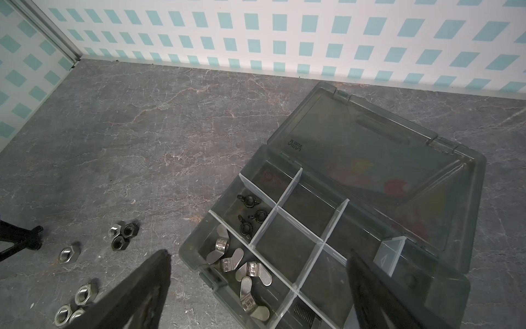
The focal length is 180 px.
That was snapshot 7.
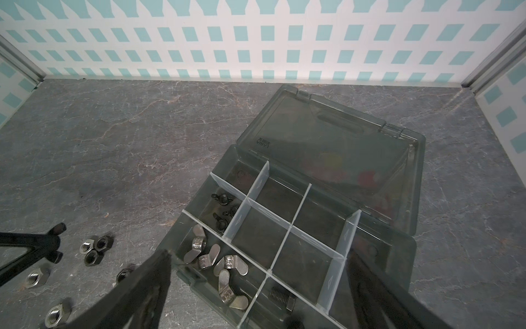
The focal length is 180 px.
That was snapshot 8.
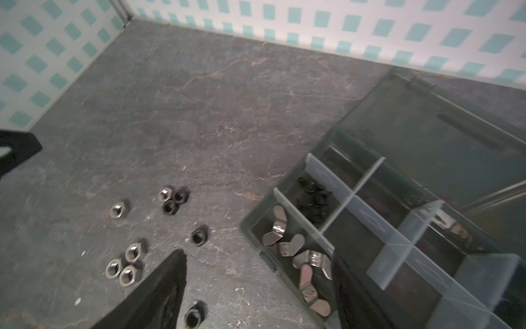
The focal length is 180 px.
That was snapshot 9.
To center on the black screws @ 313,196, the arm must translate right.
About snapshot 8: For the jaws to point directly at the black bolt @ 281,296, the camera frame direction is down.
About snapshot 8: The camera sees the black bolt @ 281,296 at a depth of 250 mm.
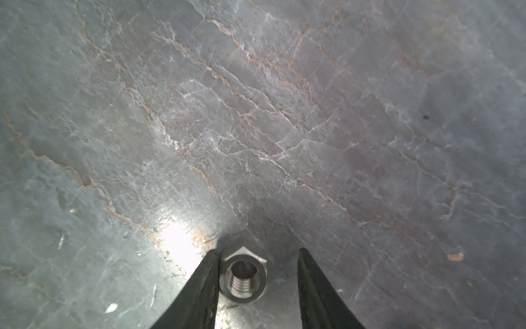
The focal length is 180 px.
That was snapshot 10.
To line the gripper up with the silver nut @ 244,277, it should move 8 mm left and 10 mm down.
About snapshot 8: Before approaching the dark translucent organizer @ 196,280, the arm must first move 83 mm left and 154 mm down.
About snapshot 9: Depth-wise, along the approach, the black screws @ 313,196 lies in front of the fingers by 163 mm.
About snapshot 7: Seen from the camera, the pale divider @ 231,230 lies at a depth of 245 mm.
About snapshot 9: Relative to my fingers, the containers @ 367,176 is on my right.
